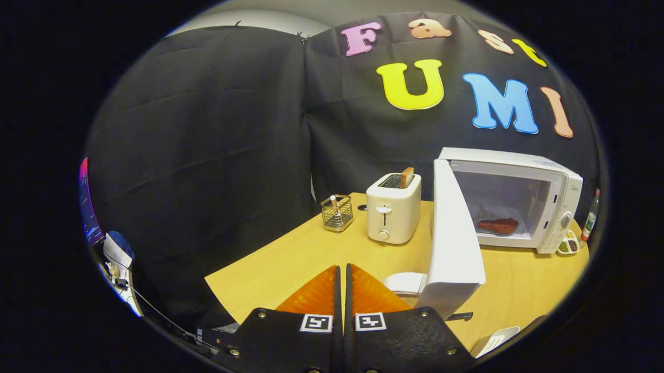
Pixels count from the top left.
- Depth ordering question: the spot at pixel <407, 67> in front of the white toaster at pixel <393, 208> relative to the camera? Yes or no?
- no
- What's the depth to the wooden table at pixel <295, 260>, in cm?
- 43 centimeters
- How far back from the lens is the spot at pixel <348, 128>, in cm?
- 88 centimeters
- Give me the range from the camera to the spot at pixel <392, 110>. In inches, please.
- 29 inches
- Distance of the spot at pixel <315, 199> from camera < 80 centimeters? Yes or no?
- no
